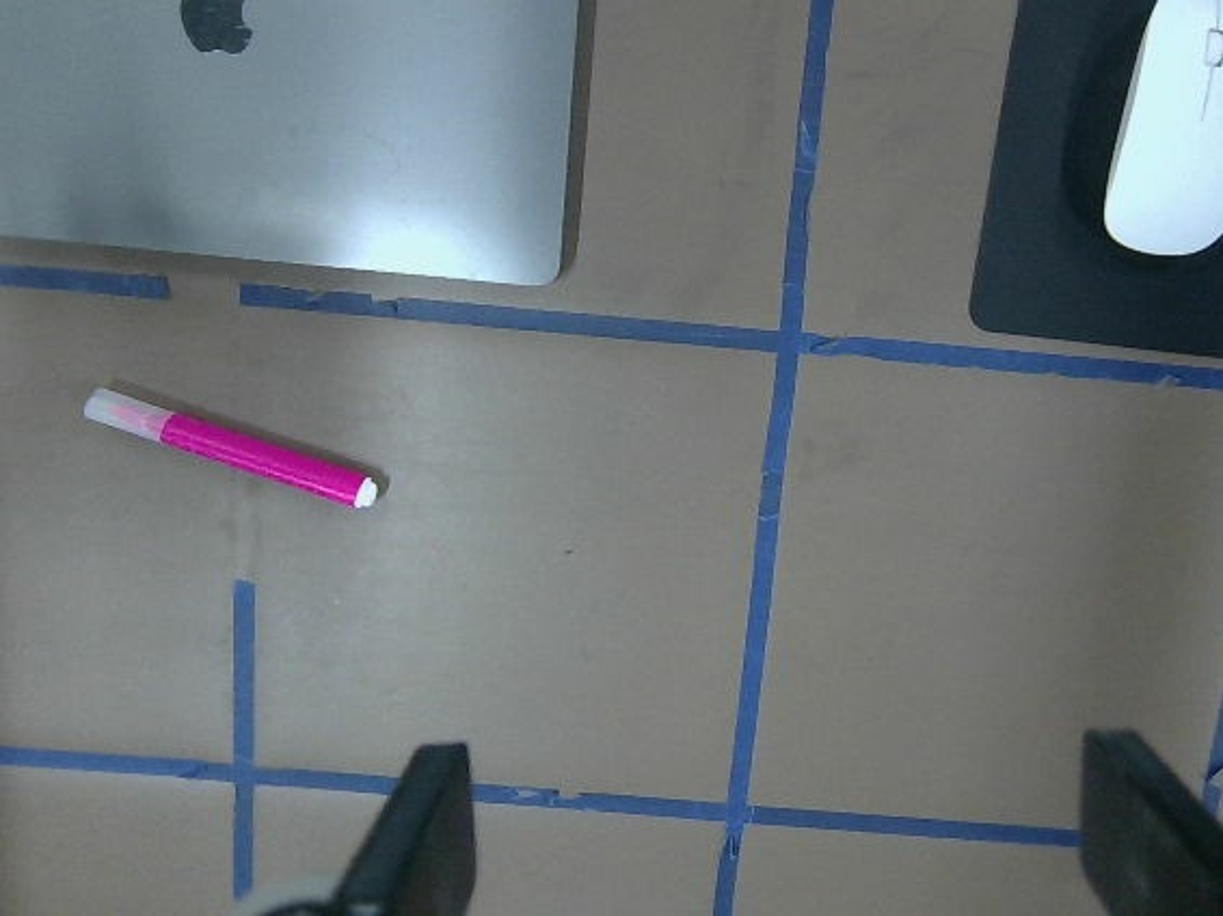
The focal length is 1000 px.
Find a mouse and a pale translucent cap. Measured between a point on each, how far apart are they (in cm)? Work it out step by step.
Mouse: pixel (1198, 100), depth ≈ 41.8 cm
Pale translucent cap: pixel (137, 418), depth ≈ 45.5 cm
Difference across the image ≈ 48.5 cm
Depth difference = 45.5 - 41.8 = 3.7 cm
Total distance = sqrt(difference across the image^2 + depth difference^2) = sqrt(48.5^2 + 3.7^2) = 48.6 cm
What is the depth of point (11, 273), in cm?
44.9
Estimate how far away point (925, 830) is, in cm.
50.8
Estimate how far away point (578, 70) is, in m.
0.434
